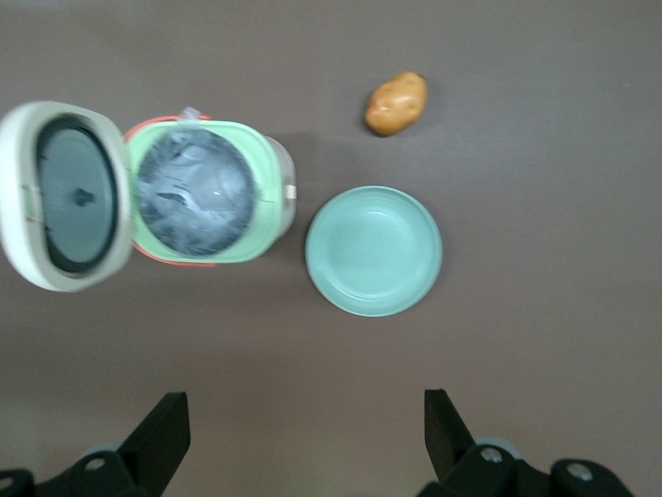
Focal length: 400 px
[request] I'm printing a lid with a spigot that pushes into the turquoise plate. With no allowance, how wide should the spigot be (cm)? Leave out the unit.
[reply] 18.8
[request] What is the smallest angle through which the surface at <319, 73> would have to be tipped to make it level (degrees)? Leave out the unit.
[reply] 0
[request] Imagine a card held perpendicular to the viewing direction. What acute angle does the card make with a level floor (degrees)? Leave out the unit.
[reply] 11
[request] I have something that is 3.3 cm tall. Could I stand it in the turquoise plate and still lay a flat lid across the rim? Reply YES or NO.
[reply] NO.
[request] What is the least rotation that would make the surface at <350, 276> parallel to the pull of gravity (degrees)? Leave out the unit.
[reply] 88
